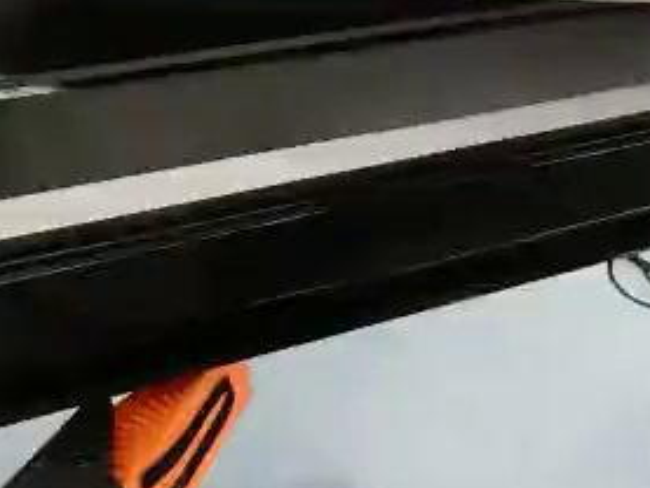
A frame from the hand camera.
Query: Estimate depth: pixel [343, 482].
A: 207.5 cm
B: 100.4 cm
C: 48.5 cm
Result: B
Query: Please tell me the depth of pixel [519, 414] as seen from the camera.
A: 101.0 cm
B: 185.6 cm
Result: A
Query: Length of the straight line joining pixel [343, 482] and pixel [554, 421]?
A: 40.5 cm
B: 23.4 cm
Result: A
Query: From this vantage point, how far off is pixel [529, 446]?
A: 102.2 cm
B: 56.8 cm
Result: A
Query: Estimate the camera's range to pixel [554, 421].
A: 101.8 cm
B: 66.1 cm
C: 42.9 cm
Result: A
